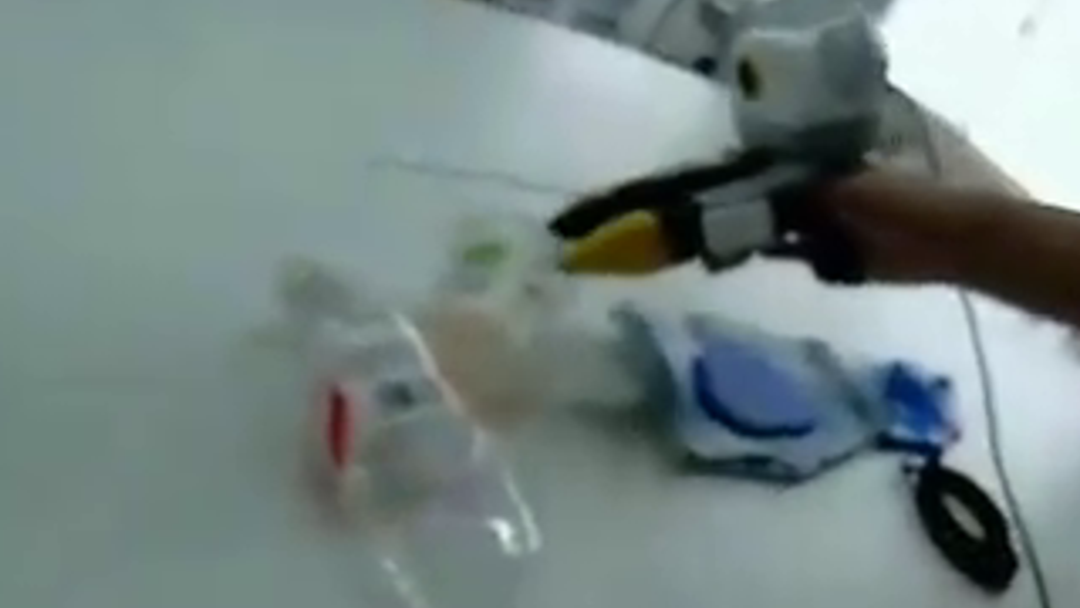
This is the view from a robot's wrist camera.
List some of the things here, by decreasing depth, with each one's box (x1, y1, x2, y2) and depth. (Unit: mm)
1. black tape ring: [915, 463, 1019, 594]; 479 mm
2. blue wipes packet: [618, 307, 878, 483]; 427 mm

